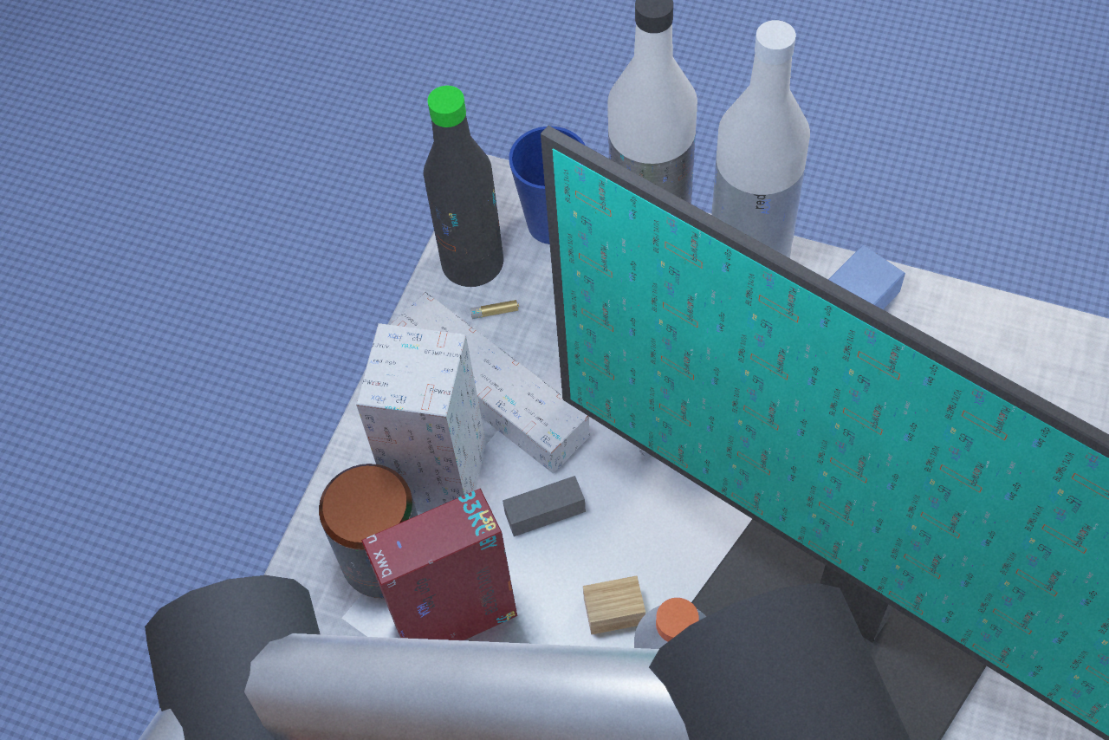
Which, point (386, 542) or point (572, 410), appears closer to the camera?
point (386, 542)

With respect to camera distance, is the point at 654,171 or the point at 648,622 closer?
the point at 648,622

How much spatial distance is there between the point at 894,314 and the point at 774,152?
9.32 inches

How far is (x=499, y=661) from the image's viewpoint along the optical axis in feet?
2.360

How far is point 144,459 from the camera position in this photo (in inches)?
85.61

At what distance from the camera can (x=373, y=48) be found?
101.13 inches

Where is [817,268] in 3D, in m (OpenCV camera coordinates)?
(0.247, -0.095, 1.367)

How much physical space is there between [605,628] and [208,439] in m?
1.149

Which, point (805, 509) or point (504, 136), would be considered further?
point (504, 136)

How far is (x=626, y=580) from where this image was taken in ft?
3.897

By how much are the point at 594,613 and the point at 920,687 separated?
0.263m

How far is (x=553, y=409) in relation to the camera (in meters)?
1.258

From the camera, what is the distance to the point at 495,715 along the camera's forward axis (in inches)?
27.52

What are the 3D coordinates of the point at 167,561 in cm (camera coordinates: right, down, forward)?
(-55.4, 27.5, 208.9)

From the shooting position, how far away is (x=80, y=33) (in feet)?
8.595

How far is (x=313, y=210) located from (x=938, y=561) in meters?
1.612

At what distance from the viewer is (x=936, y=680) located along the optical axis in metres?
1.153
